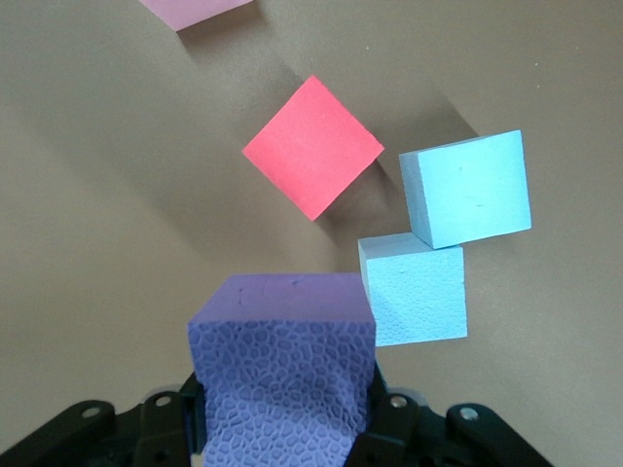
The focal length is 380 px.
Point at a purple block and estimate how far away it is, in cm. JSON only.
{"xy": [282, 342], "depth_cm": 12.3}
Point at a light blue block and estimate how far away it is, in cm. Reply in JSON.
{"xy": [465, 187], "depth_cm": 22.4}
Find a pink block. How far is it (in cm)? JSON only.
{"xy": [314, 148], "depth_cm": 22.3}
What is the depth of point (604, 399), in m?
0.312
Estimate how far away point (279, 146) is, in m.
0.223
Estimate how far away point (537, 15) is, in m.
0.259
